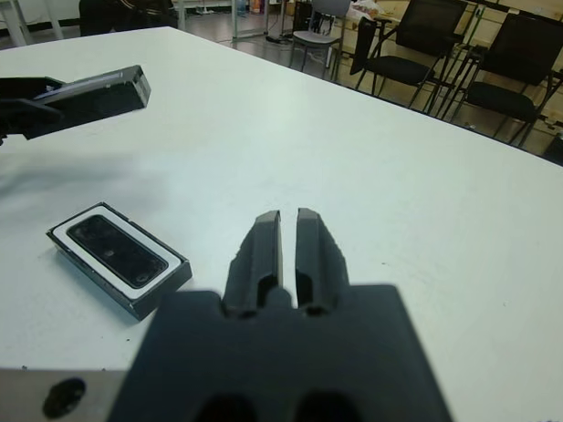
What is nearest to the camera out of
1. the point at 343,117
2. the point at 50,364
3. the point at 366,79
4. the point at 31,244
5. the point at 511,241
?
the point at 50,364

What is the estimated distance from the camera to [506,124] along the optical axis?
205.8cm

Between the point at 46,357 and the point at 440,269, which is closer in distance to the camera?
the point at 46,357

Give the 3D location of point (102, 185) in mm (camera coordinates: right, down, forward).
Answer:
(-189, -27, 292)

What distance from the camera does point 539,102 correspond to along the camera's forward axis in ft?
6.115

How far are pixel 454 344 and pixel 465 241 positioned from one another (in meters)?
0.130

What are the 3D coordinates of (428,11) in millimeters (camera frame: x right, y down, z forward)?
(1088, -1479, 2035)

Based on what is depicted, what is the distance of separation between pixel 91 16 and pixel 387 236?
8.068 feet

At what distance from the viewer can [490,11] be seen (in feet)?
6.156

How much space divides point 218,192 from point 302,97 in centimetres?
34.5

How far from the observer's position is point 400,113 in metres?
0.547

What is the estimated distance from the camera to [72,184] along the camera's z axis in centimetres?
28.8

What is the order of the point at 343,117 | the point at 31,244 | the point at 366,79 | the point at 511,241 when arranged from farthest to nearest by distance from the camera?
the point at 366,79
the point at 343,117
the point at 511,241
the point at 31,244

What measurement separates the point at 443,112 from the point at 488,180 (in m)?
2.257

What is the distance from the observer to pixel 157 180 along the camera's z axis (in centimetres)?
30.8

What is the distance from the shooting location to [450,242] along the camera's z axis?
0.280 m

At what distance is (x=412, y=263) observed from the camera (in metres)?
0.252

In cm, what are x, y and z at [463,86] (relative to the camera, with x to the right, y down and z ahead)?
(139.0, -95.6, 208.4)

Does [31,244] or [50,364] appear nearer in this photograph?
[50,364]

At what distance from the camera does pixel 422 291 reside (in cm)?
23.0

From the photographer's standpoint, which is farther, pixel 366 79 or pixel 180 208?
pixel 366 79

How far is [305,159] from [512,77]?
229.9 cm

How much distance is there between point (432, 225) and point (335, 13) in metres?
2.620
